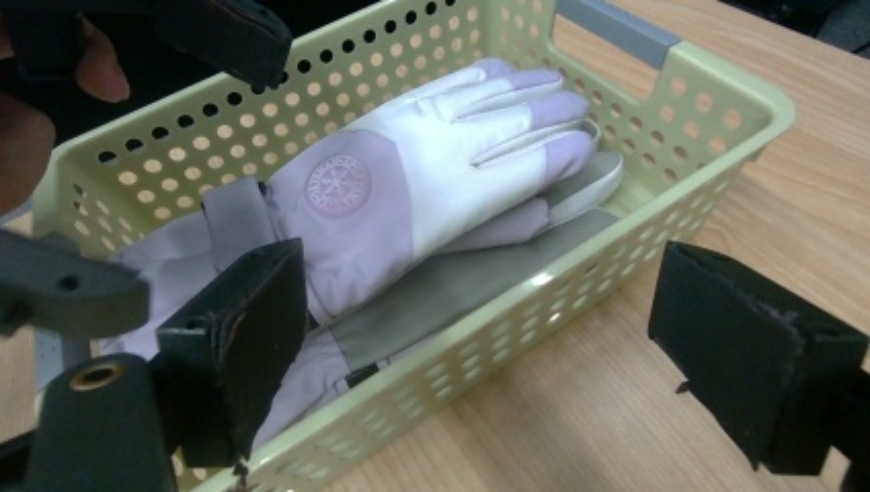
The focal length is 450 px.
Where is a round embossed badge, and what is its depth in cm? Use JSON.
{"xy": [339, 181], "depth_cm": 20.3}
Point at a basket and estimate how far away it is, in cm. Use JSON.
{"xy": [224, 130], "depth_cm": 26.7}
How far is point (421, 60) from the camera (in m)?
0.31
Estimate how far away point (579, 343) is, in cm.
21.7
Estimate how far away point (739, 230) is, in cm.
23.9
